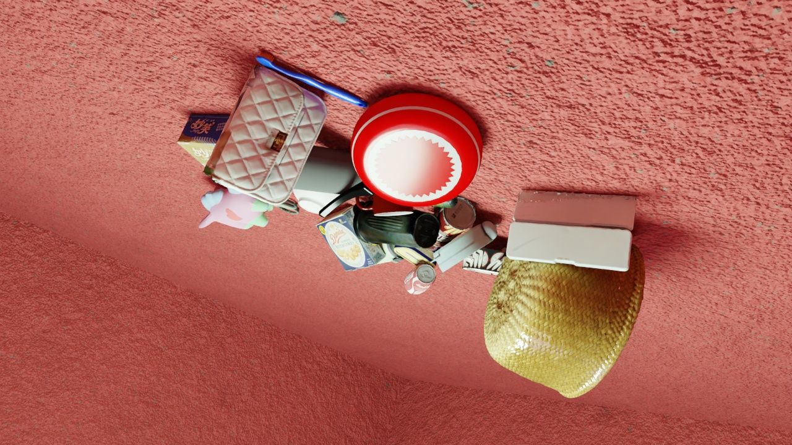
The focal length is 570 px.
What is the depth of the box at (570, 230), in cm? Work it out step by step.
Edges: (510, 225), (631, 238)
True span parallel to the image plane ≈ 20.5 cm
Span in pixels = √((631 - 510)² + (238 - 225)²) = 122 px
Distance from the camera = focal length × true span / span in pixels = 570 × 20.5 / 122 = 95.8 cm
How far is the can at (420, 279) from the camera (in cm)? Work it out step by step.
Edges: (404, 278), (435, 278)
True span parallel to the image plane ≈ 6.9 cm
Span in pixels = 435 - 404 = 31 px
Distance from the camera = focal length × true span / span in pixels = 570 × 6.9 / 31 = 126.9 cm
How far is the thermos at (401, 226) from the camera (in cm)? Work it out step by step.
Edges: (353, 224), (439, 230)
True span parallel to the image plane ≈ 17.9 cm
Span in pixels = √((439 - 353)² + (230 - 224)²) = 86 px
Distance from the camera = focal length × true span / span in pixels = 570 × 17.9 / 86 = 118.6 cm
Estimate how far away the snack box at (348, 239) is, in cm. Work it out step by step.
Edges: (334, 213), (369, 266)
True span parallel to the image plane ≈ 15.3 cm
Span in pixels = √((369 - 334)² + (266 - 213)²) = 64 px
Distance from the camera = focal length × true span / span in pixels = 570 × 15.3 / 64 = 136.3 cm
